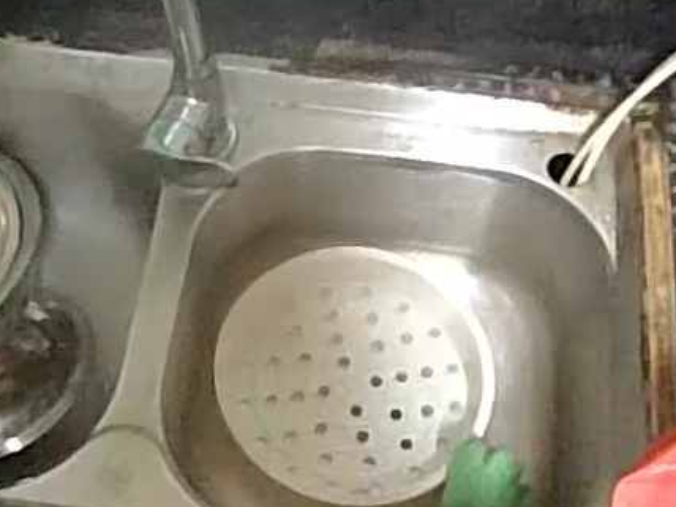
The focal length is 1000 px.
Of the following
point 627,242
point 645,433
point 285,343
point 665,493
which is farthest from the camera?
point 285,343

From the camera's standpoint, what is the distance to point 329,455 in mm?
807

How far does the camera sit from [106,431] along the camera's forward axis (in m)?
0.67

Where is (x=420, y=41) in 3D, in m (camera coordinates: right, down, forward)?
(0.063, -0.162, 0.783)

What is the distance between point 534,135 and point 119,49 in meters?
0.33

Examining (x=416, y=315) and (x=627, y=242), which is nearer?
(x=627, y=242)

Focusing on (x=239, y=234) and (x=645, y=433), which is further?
(x=239, y=234)

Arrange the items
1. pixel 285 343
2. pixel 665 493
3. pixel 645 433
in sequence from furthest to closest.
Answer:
pixel 285 343, pixel 645 433, pixel 665 493

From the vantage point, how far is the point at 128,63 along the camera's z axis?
0.78 metres

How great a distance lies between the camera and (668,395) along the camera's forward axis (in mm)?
664

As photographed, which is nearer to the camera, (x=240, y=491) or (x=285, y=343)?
(x=240, y=491)

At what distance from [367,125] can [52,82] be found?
0.865 ft

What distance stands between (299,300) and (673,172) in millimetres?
316

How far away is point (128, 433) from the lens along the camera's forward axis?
2.187ft

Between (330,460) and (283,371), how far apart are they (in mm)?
85

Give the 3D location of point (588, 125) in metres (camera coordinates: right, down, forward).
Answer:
(0.188, -0.096, 0.777)

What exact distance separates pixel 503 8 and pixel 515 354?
0.27 m

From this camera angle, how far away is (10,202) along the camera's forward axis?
858 mm

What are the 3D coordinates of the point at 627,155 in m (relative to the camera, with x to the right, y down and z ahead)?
(0.214, -0.072, 0.763)

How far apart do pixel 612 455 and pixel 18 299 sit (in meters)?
0.48

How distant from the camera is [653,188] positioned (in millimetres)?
743

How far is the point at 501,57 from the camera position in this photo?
0.78 metres

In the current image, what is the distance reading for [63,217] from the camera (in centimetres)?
91.3
